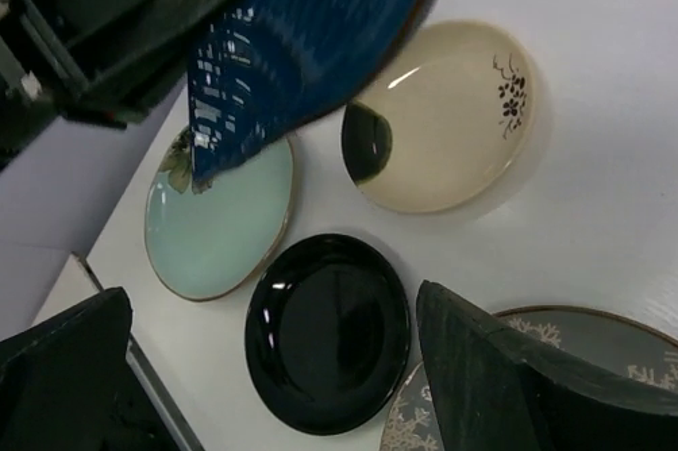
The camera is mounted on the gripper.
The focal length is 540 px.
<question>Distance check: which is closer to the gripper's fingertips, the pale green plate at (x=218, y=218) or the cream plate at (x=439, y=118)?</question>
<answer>the cream plate</answer>
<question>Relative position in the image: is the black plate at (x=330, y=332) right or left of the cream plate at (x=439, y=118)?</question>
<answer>left</answer>
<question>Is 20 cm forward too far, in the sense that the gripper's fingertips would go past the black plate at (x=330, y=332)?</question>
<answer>yep</answer>
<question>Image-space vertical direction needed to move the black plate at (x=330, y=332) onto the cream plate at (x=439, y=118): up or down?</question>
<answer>up</answer>
